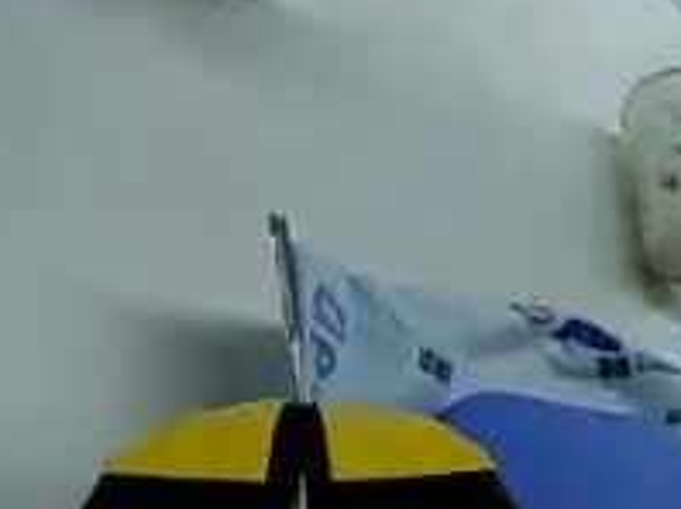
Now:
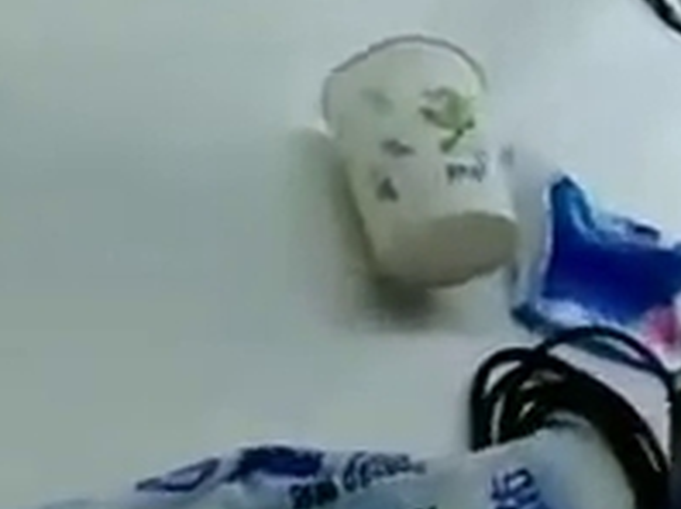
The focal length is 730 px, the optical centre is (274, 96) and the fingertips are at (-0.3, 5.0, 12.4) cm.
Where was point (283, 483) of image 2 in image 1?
[592, 353]
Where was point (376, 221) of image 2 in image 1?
[654, 208]
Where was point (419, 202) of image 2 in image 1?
out of view
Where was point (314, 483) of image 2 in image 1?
[616, 357]
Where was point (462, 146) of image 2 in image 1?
out of view
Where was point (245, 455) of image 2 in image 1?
[568, 321]
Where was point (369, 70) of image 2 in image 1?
[671, 87]
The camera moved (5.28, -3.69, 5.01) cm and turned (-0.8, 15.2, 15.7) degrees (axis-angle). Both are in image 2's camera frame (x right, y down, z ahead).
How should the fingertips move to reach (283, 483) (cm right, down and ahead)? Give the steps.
Match in image 1: (592, 353)
Lens distortion: too large to triangulate
Depth ≈ 17.7 cm
Right of the camera ≈ 0.2 cm
Down from the camera ≈ 10.4 cm
From the fingertips = (right, down, depth) - fingertips = (0.2, 10.4, 17.7) - (-0.3, 5.0, 12.4) = (0.5, 5.4, 5.3) cm
Between the fingers? no
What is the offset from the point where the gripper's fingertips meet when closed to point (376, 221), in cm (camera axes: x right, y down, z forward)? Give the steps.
Match in image 1: (654, 208)
Lens distortion: large, but it mostly cancels out here
With the camera's turn undone = (654, 208) rotated by (0.8, -15.2, -15.7) degrees = (448, 116)
Shift in y = 116 - 221 = -105 px
Pixels from centre = 116 - 96 = 20 px
Depth = (focal length × move down - pixels from centre × move ahead) / shift = (730 × (-3.69) - 20 × 5.01) / (-105) = (-2693.7 - 100.2) / (-105) = -2793.9 / (-105) = 26.6 cm
Right of the camera ≈ 3.8 cm
Down from the camera ≈ 4.7 cm
From the fingertips = (right, down, depth) - fingertips = (3.8, 4.7, 26.6) - (-0.3, 5.0, 12.4) = (4.1, -0.3, 14.2) cm
Between the fingers? no
